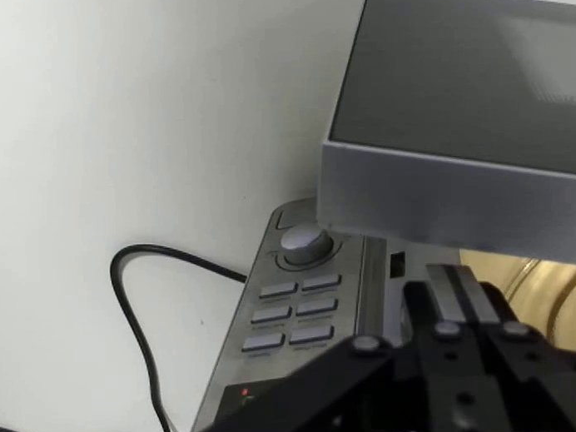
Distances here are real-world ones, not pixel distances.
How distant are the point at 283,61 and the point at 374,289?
17.2 cm

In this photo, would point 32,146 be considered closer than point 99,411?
Yes

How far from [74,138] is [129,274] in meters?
0.131

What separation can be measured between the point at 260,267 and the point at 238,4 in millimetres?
174

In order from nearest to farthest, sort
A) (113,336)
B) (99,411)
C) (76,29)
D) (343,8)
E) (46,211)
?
1. (343,8)
2. (76,29)
3. (46,211)
4. (113,336)
5. (99,411)

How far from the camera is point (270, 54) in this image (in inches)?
15.64

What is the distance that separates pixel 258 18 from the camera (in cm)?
38.6

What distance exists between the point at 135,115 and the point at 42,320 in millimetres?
255

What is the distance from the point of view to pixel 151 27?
403 millimetres

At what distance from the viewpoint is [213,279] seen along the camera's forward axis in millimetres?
511

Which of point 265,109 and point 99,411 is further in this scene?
point 99,411

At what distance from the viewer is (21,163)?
48.1cm

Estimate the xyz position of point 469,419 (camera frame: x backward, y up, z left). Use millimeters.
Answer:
(-87, -32, -29)

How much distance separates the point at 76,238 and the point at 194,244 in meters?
0.104

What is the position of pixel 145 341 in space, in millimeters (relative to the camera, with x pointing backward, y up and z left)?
(-565, -123, 138)

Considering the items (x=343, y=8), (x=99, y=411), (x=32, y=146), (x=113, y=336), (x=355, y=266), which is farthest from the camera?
(x=99, y=411)

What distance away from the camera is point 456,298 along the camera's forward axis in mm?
142

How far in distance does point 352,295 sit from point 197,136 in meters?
0.196

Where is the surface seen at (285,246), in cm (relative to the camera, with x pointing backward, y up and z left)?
(-35.6, -1.9, 0.1)

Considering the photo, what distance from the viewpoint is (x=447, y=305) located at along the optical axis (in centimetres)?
13.8

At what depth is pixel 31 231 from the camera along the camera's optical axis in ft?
1.694

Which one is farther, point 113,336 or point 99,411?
point 99,411

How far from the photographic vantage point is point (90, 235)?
0.508 m
